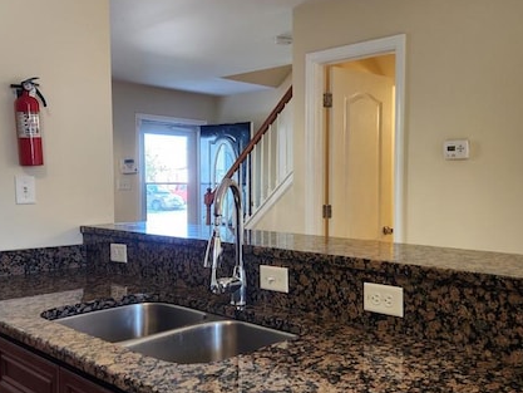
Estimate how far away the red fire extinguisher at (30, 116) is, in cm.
213.5
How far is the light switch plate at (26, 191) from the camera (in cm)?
220.7
